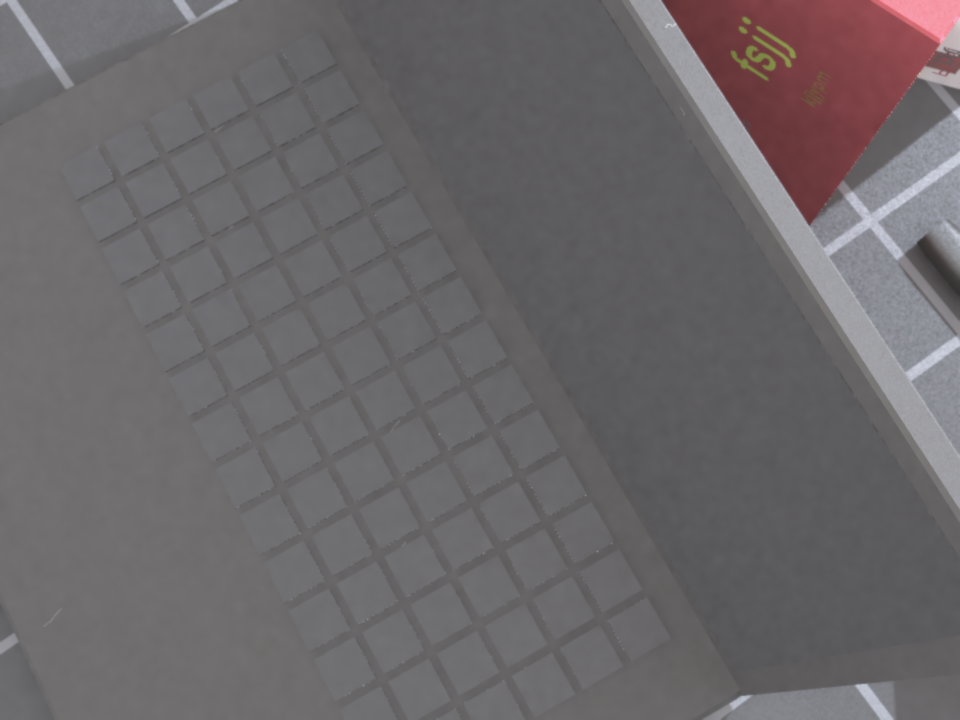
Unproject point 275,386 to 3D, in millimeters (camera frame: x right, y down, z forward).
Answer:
(-74, 10, 452)

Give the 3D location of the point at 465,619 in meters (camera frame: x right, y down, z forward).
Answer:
(-0.005, 0.090, 0.432)

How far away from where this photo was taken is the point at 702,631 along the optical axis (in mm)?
430

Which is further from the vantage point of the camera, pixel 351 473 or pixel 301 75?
pixel 301 75

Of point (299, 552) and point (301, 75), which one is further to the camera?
point (301, 75)

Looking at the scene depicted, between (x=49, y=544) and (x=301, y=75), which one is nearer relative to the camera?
(x=49, y=544)

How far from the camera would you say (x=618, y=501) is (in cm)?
44.1

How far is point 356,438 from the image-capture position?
44.7 centimetres

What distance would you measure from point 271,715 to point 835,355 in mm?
254

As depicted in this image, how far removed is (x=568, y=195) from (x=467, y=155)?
0.077 meters

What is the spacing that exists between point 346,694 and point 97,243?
190mm

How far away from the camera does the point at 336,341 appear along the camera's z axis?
1.497 ft

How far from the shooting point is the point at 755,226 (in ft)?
0.873

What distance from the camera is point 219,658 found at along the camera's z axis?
43.3 cm

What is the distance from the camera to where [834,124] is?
368 millimetres

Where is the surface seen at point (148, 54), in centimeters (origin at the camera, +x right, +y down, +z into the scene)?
(-12.8, -11.8, 48.3)

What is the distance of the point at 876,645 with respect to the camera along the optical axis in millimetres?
308

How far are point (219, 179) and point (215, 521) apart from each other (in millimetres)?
129

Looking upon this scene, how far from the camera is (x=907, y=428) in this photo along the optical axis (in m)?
0.250

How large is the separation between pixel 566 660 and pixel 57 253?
239 mm

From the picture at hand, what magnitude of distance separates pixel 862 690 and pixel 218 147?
1.007 ft
